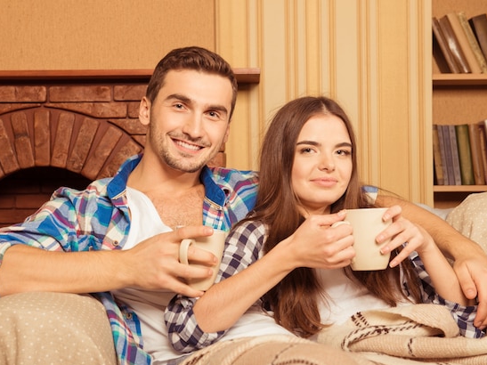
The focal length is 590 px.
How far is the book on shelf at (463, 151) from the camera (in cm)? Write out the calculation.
Endpoints: (461, 124), (468, 185)
True size ≈ 25.8 cm
Size in pixels = sqrt((468 - 461)^2 + (185 - 124)^2) = 61 px
Distance = focal length * true size / size in pixels = 590 * 25.8 / 61 = 249.5 cm
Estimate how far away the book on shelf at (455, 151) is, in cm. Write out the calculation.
Endpoints: (453, 125), (455, 185)
True size ≈ 25.5 cm
Size in pixels = sqrt((455 - 453)^2 + (185 - 125)^2) = 60 px
Distance = focal length * true size / size in pixels = 590 * 25.5 / 60 = 250.8 cm
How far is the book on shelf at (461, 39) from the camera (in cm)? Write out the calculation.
Endpoints: (450, 13), (477, 73)
True size ≈ 28.3 cm
Size in pixels = sqrt((477 - 450)^2 + (73 - 13)^2) = 66 px
Distance = focal length * true size / size in pixels = 590 * 28.3 / 66 = 253.0 cm
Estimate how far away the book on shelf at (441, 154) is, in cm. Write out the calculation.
Endpoints: (435, 124), (442, 185)
True size ≈ 26.0 cm
Size in pixels = sqrt((442 - 435)^2 + (185 - 124)^2) = 61 px
Distance = focal length * true size / size in pixels = 590 * 26.0 / 61 = 251.5 cm
